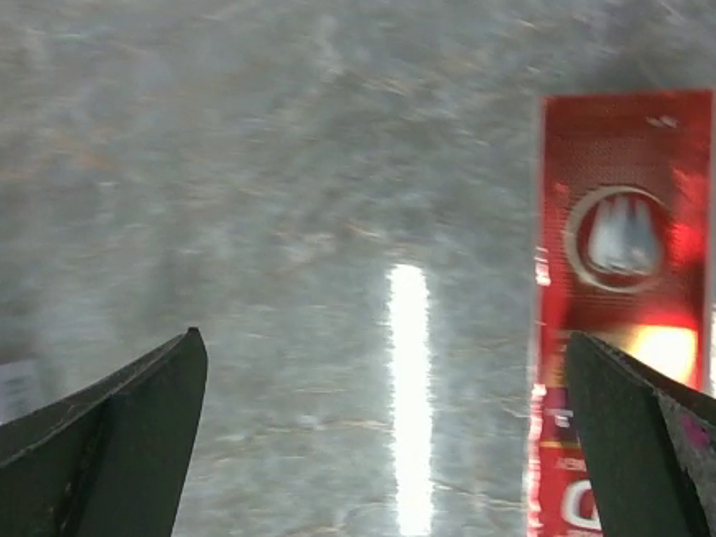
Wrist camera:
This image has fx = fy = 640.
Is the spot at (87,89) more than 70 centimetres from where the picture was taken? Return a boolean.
false
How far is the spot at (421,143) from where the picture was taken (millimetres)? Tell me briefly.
In camera coordinates, the spot at (421,143) has a depth of 276 millimetres.
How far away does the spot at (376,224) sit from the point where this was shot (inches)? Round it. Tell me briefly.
The estimated depth of the spot at (376,224) from the camera is 11 inches.
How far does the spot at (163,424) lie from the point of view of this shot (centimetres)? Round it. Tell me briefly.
The spot at (163,424) appears at a camera distance of 12 centimetres.
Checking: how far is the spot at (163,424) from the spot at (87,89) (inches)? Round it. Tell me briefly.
Measured point to point, the spot at (163,424) and the spot at (87,89) are 11 inches apart.
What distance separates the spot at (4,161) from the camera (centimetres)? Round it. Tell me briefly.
In camera coordinates, the spot at (4,161) has a depth of 38 centimetres.
